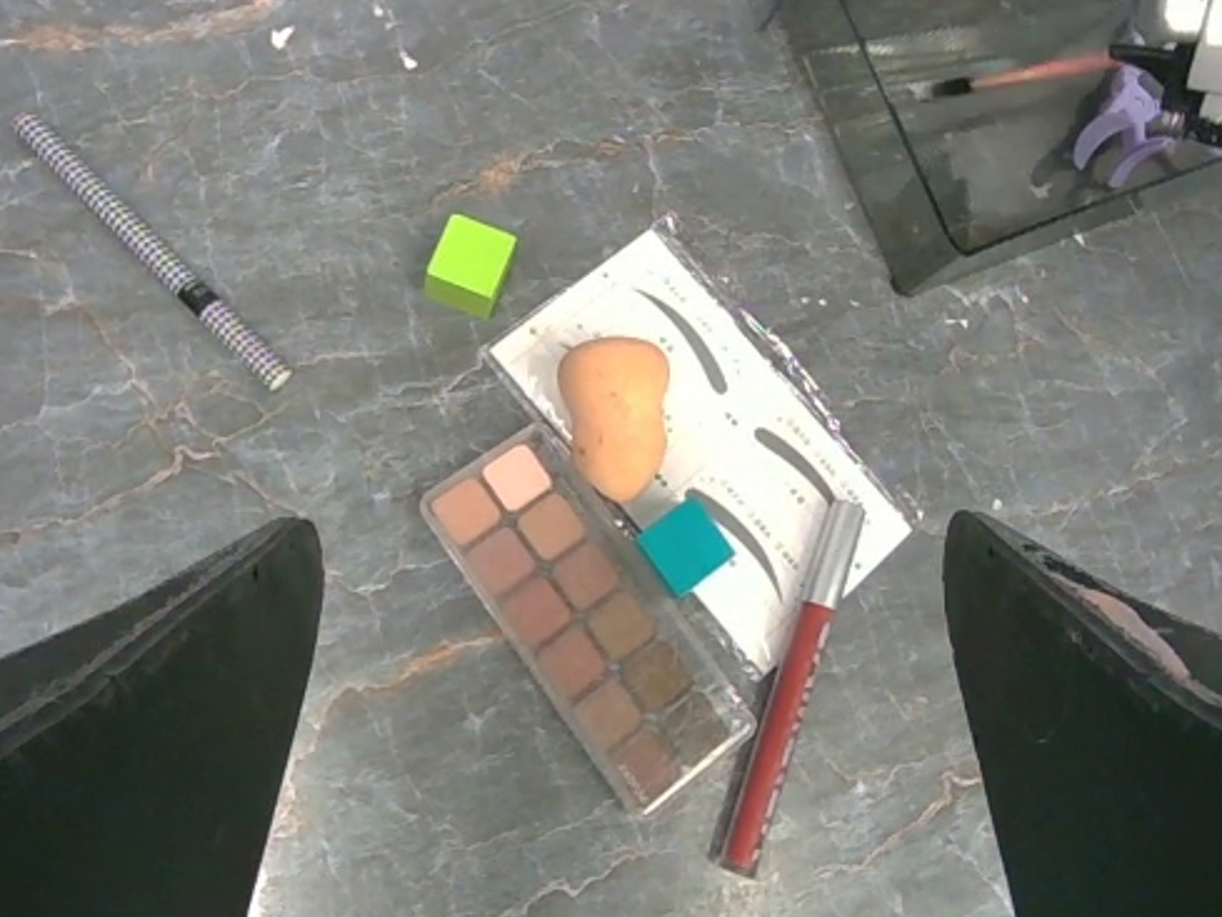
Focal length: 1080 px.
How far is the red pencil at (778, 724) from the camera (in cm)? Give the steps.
True size ≈ 13.1 cm
Edge pixels: (733, 870), (847, 503)
Size in the image = √((847 − 733)² + (870 − 503)²) = 384 px
Depth = focal length × true size ÷ size in the image = 1080 × 13.1 ÷ 384 = 36.8 cm
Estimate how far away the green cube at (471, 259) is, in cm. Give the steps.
True size ≈ 3.0 cm
Edge pixels: (454, 305), (484, 226)
Size in the image = √((484 − 454)² + (305 − 226)²) = 85 px
Depth = focal length × true size ÷ size in the image = 1080 × 3.0 ÷ 85 = 38.1 cm
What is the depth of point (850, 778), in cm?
37.8
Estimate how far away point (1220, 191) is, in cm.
48.5
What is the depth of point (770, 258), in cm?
42.5
